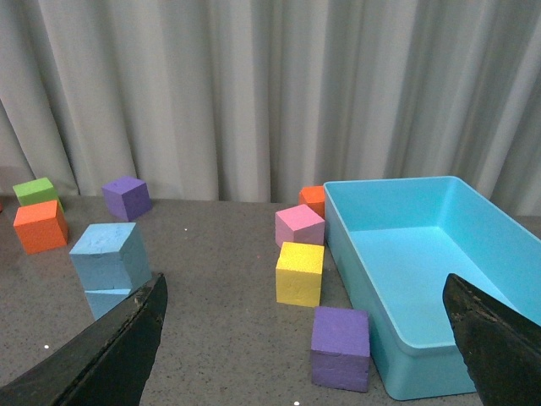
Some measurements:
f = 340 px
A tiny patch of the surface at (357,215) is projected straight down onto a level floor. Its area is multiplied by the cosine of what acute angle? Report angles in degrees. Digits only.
88
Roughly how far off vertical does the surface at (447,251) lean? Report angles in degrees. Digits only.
90
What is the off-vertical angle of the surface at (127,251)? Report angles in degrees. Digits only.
3
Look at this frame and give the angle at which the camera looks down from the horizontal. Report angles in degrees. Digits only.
30
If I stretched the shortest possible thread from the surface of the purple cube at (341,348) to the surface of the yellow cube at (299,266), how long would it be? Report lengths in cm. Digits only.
5
